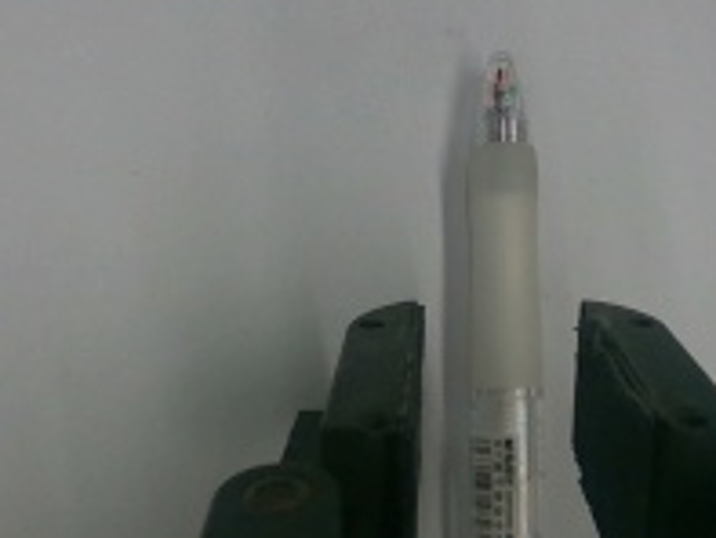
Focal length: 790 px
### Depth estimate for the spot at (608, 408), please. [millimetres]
Approximately 82 mm

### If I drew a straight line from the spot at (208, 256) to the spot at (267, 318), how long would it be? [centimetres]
Approximately 1.2 cm

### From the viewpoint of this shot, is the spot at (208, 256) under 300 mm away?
Yes

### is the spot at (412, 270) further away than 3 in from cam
Yes

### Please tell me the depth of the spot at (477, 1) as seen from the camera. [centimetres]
Approximately 13.7 cm

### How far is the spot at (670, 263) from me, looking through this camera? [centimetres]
Approximately 14.5 cm

